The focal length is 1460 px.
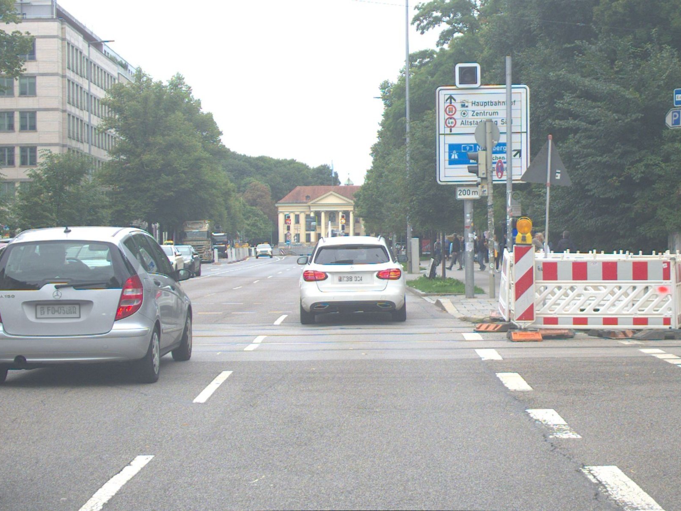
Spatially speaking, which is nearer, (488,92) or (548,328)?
(548,328)

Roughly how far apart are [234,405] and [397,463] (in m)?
3.34

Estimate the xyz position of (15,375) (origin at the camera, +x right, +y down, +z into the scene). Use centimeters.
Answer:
(-312, 114, 1401)

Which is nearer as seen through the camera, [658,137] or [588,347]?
[588,347]

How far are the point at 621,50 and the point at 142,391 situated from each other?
3206 centimetres

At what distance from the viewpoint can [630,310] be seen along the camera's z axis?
2372 cm

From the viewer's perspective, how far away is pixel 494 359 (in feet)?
56.0

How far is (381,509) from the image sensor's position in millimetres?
8066

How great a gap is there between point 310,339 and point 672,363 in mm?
6188

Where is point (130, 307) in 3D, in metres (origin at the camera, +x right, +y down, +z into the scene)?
(-1.97, 0.48, 13.67)

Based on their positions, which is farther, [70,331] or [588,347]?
[588,347]

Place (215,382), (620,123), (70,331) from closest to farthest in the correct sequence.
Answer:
(70,331) < (215,382) < (620,123)

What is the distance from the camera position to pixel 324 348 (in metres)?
19.2

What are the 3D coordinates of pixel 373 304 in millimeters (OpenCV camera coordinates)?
(522, 777, 23131)

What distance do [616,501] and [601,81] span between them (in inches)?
1378

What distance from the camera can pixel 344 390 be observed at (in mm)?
14200

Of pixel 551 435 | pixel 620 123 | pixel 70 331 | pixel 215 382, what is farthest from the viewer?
pixel 620 123

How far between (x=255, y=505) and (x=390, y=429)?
131 inches

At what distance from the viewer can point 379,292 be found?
23230mm

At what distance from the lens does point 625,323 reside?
64.2ft

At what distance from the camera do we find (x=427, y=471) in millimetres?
9376

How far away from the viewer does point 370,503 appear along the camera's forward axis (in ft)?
27.0

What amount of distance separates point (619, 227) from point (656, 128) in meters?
3.93
